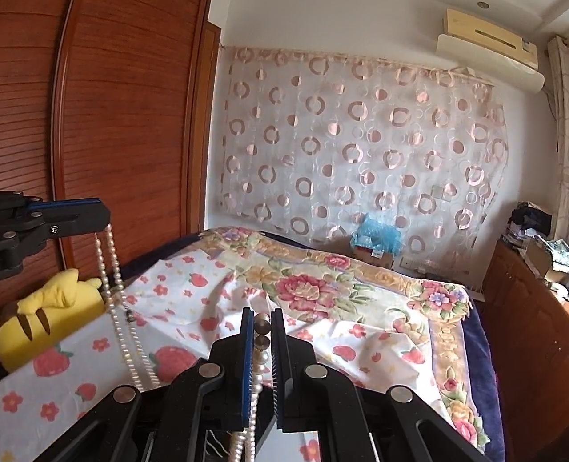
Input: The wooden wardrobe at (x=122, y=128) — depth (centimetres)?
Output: approximately 86.8 cm
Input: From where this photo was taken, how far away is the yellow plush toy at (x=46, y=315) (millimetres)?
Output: approximately 476 mm
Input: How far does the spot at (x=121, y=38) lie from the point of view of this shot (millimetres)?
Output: approximately 696 mm
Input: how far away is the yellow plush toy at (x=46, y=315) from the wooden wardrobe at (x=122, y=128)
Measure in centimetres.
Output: approximately 72.9 cm
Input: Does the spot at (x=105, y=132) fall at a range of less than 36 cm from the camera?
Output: no
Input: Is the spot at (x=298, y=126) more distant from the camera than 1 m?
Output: yes
